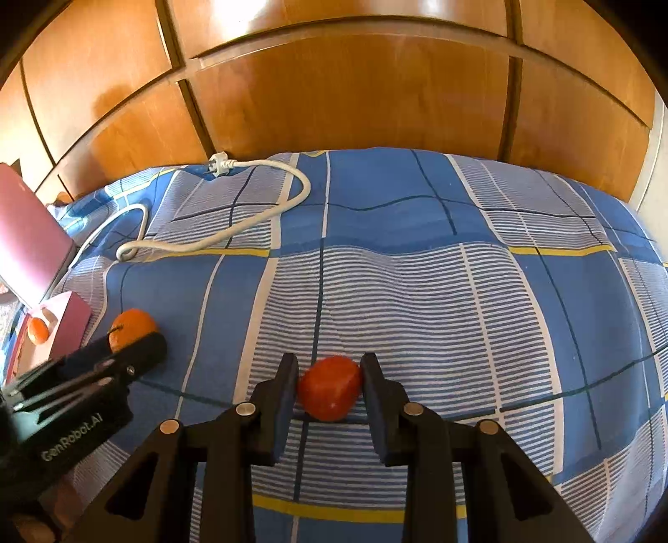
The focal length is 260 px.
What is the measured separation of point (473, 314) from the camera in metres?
0.13

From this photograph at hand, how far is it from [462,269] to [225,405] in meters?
0.16

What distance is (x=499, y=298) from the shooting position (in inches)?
5.06

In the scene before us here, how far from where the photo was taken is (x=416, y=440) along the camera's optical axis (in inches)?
2.44

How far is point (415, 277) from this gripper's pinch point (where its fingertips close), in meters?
0.07

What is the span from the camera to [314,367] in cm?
11.2

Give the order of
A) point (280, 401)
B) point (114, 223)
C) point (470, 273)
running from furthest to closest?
1. point (114, 223)
2. point (470, 273)
3. point (280, 401)

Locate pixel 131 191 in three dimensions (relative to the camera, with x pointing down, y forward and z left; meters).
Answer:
(-0.155, 0.288, 0.304)

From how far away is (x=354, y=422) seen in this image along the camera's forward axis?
108 millimetres

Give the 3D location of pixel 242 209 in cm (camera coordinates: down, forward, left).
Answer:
(-6.7, 19.6, 7.1)

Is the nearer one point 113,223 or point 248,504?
point 248,504

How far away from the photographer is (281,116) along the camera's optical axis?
0.24m

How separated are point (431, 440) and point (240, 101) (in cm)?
33.7

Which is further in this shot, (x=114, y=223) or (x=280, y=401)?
(x=114, y=223)

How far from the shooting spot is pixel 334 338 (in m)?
0.14

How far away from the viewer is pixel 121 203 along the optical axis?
29.6 centimetres

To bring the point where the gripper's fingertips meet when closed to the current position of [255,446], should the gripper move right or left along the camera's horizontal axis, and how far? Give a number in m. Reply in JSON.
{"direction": "left", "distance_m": 0.023}

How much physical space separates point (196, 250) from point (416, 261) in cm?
14.9

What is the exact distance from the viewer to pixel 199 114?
0.770 ft

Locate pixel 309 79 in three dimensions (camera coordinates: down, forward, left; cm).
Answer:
(-22.7, 20.6, 2.0)

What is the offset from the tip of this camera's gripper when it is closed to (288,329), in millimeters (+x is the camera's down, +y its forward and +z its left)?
(-15, 12, 24)

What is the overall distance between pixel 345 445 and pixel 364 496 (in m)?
0.03

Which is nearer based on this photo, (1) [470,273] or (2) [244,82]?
(1) [470,273]

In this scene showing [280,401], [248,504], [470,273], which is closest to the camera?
[248,504]

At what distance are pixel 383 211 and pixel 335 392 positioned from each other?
0.14 metres

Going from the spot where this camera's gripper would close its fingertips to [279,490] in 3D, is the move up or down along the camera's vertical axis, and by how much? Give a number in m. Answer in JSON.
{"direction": "down", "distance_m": 0.055}
